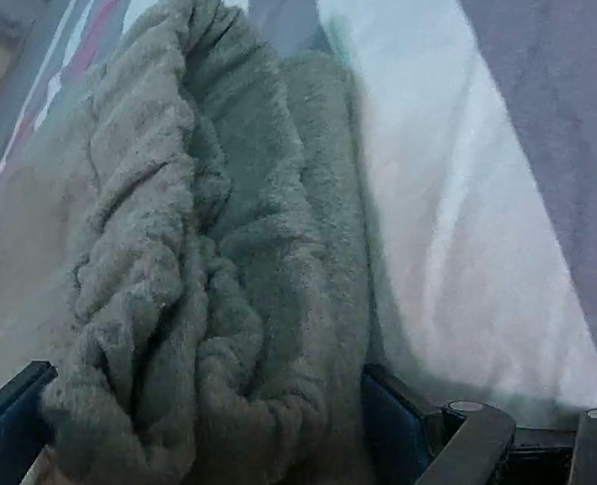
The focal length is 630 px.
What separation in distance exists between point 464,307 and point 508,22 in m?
0.10

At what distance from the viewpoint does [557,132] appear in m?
0.17

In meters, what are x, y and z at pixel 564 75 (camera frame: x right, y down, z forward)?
(0.080, -0.048, 0.170)

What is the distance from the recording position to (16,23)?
1.59 meters

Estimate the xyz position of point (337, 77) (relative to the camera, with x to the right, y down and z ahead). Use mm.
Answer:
(16, -63, 236)

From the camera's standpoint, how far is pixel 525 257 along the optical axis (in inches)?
6.28

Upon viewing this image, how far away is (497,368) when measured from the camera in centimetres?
15.2

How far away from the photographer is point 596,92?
15.8cm

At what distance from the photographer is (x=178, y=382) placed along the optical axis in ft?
0.42

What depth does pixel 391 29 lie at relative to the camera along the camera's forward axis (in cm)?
24.5

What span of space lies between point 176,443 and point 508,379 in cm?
8.1

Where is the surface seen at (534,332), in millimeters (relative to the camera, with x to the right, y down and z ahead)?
(59, 22, 148)

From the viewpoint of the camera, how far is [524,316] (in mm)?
152

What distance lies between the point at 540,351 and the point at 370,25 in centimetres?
16.4

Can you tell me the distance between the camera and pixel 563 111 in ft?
0.55
